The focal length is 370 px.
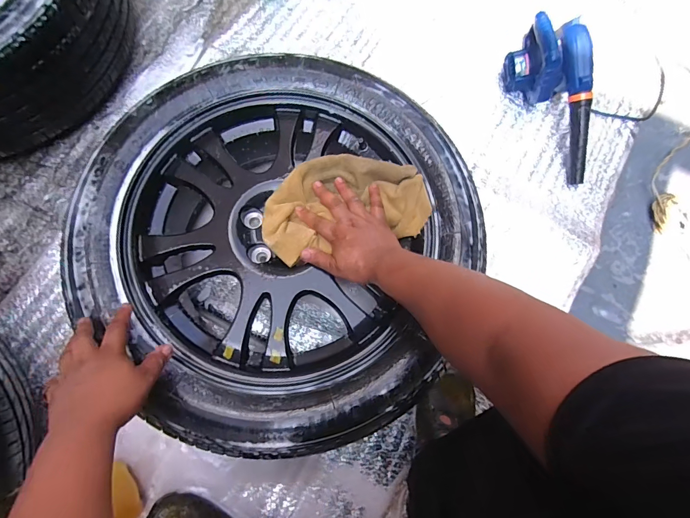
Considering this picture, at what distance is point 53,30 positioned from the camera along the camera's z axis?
0.663m

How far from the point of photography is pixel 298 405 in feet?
1.674

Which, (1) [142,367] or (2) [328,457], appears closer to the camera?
(1) [142,367]

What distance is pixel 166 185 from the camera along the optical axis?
2.052 feet

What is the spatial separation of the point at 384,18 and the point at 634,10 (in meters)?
0.654

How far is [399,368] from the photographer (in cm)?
52.8

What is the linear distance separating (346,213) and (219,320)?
0.359 m

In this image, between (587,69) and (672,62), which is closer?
(587,69)

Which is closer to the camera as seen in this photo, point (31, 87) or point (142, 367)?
point (142, 367)

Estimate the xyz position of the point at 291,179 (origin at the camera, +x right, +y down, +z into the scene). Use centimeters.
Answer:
(-8.5, -12.7, 59.1)

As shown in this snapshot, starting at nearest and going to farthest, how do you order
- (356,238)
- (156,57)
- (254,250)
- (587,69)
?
1. (356,238)
2. (254,250)
3. (587,69)
4. (156,57)

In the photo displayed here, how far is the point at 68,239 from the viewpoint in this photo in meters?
0.546

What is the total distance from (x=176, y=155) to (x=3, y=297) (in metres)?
0.481

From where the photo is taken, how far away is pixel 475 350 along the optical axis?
33.6 centimetres

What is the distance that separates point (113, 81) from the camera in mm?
832

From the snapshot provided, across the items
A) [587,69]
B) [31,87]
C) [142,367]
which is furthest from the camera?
[587,69]

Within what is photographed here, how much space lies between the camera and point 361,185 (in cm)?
60.2

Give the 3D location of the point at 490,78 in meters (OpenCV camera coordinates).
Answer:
(0.360, -0.446, 0.913)

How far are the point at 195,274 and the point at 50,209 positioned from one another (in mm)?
467

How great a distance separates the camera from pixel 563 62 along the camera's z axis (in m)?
0.803

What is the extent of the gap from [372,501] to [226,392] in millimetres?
383

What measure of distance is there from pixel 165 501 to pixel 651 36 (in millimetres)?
1528

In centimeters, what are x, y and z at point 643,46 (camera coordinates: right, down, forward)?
(76.8, -54.7, 95.0)
